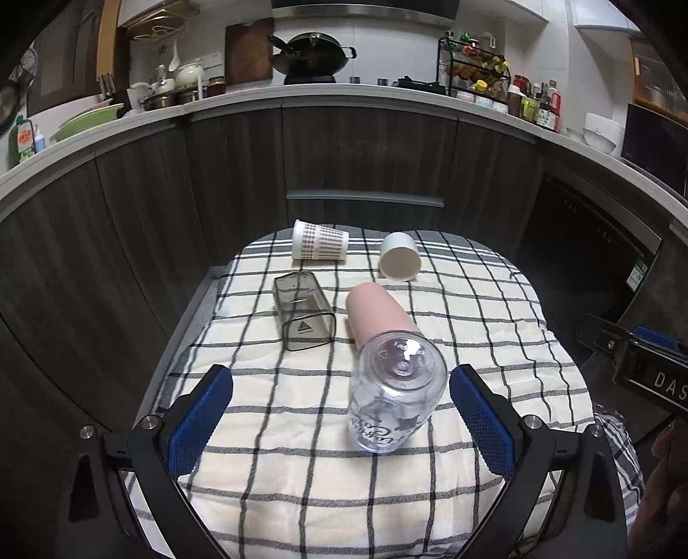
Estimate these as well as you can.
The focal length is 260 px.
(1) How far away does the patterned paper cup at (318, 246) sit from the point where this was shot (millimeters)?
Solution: 440 millimeters
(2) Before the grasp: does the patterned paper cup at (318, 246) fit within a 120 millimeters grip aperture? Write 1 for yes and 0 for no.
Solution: 1
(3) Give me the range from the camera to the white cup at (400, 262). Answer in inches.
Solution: 16.4 inches
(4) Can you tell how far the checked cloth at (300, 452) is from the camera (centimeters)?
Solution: 22.5 centimeters
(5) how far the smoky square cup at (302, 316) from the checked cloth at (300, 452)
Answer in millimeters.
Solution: 147 millimeters
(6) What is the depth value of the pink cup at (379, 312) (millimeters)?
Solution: 291 millimeters
